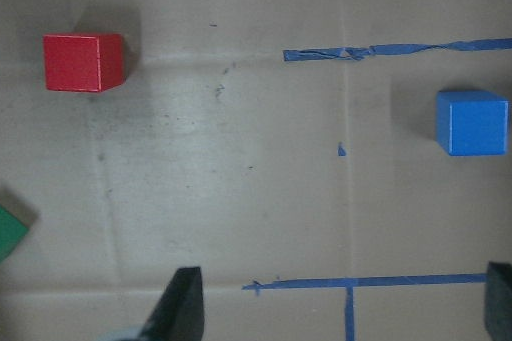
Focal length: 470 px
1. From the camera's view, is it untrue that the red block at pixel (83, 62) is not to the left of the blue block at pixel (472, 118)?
yes
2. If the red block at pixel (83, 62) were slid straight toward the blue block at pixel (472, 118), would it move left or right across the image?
right
